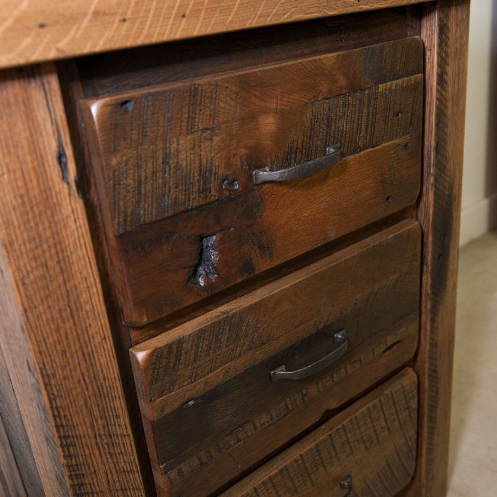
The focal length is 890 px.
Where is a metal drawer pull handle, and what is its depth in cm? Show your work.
Pixel: (300, 168)
Edge pixels: (254, 181), (340, 155)
Size in the image = sqrt((340 - 254)^2 + (181 - 155)^2) = 90 px
Real size ≈ 10.8 cm
Distance from the camera = focal length * real size / size in the image = 890 * 10.8 / 90 = 106.8 cm
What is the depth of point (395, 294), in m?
1.298
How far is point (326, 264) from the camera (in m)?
1.176
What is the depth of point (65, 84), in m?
0.898
